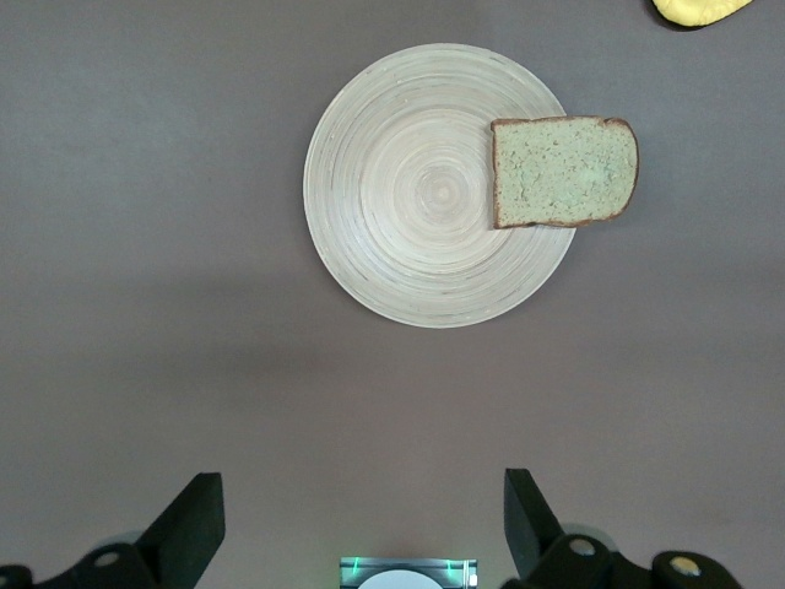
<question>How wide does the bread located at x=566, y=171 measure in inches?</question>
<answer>5.5 in</answer>
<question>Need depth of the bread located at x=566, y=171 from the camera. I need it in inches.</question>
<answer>19.2 in</answer>
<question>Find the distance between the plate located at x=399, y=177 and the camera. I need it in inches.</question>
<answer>21.3 in</answer>
